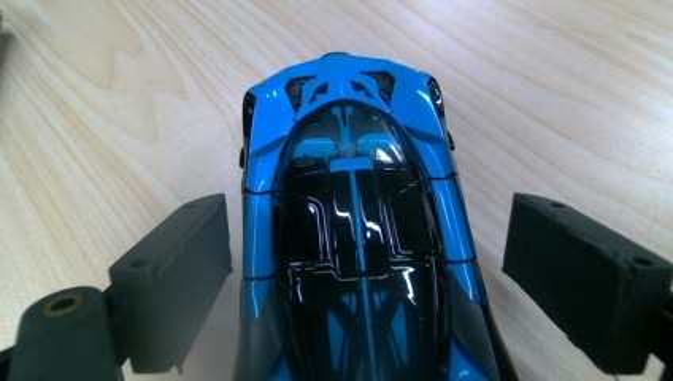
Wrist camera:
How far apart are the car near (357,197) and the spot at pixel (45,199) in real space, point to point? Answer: 12.9 centimetres
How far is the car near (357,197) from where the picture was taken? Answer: 7.6 centimetres
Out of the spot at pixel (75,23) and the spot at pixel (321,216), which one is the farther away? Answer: the spot at pixel (75,23)
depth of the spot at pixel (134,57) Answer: 16.2 centimetres
